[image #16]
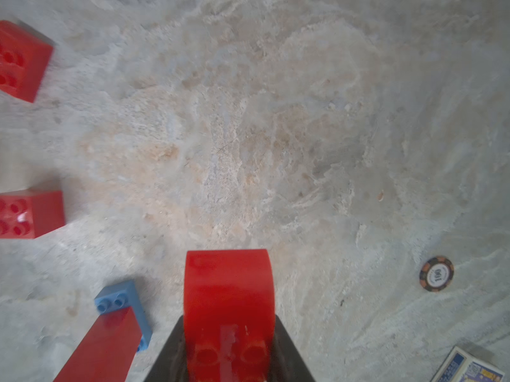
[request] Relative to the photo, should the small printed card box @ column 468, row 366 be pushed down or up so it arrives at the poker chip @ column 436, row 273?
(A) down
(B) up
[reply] (B)
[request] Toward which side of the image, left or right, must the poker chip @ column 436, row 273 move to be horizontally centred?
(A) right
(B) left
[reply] (B)
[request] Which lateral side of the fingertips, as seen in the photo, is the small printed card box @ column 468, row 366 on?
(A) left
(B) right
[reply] (B)
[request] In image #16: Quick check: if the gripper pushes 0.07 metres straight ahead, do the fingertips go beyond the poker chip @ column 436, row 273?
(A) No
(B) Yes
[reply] (A)
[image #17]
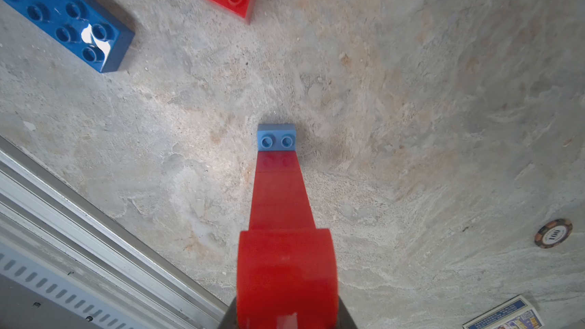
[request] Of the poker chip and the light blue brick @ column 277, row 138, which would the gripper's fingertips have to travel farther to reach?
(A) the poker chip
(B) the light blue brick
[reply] (A)
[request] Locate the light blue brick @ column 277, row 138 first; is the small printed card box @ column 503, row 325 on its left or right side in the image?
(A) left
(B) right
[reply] (B)
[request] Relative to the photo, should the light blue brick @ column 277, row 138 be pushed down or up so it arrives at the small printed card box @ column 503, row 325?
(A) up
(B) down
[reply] (B)
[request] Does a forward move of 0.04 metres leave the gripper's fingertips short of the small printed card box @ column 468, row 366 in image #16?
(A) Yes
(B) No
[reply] (A)
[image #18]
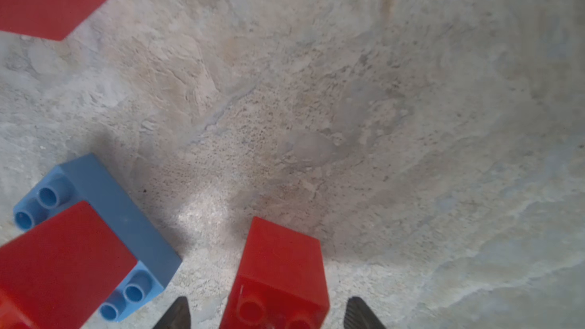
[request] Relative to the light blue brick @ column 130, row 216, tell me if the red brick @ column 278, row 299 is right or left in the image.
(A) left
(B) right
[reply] (B)
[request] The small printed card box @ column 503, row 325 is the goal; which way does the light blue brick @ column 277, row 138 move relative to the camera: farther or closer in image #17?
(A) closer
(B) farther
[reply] (B)
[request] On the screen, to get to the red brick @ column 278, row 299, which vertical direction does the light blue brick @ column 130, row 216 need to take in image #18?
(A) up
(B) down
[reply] (B)
